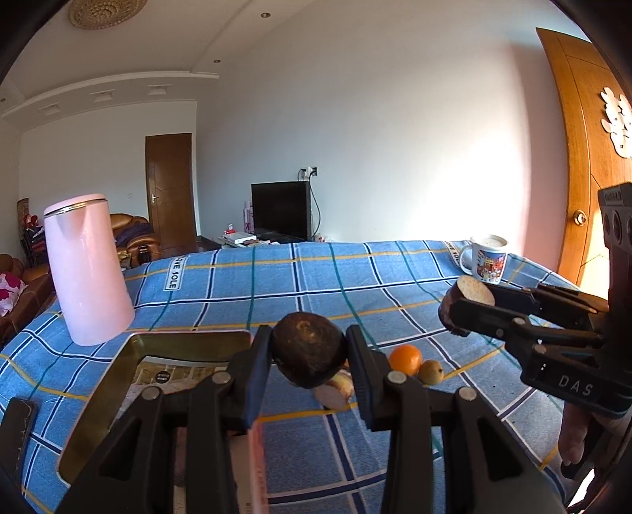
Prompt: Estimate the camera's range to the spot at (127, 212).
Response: 310.7 cm

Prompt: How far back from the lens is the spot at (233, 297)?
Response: 39.3 cm

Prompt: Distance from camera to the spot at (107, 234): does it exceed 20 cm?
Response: Yes

